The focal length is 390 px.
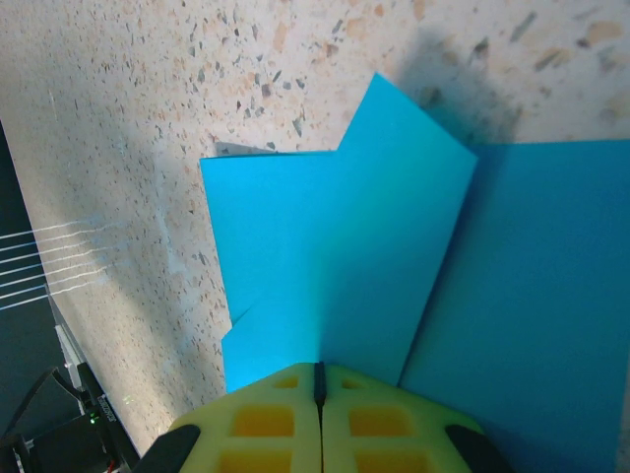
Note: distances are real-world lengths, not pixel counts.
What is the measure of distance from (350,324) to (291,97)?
4.9cm

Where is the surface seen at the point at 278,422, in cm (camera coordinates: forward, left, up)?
(6.9, 0.7, -3.3)

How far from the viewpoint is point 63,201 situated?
0.302 metres

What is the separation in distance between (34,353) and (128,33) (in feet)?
2.268

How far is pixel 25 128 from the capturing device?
1.167 feet

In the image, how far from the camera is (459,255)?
0.199ft

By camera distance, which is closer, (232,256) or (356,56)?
(356,56)

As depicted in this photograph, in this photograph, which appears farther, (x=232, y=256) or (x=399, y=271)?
(x=232, y=256)

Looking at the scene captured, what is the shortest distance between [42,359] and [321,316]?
74.5 cm

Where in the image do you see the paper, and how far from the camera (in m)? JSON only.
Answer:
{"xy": [325, 246], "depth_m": 0.081}

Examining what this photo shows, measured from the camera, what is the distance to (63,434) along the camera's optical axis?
0.380 metres

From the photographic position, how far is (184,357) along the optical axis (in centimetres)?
17.5

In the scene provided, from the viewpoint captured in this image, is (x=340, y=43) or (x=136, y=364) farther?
(x=136, y=364)

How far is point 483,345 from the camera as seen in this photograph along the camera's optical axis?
2.43 inches

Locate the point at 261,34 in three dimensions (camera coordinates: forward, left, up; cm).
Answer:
(8.0, 1.2, 4.3)

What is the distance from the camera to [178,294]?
159mm

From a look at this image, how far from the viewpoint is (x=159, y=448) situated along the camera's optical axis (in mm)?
56
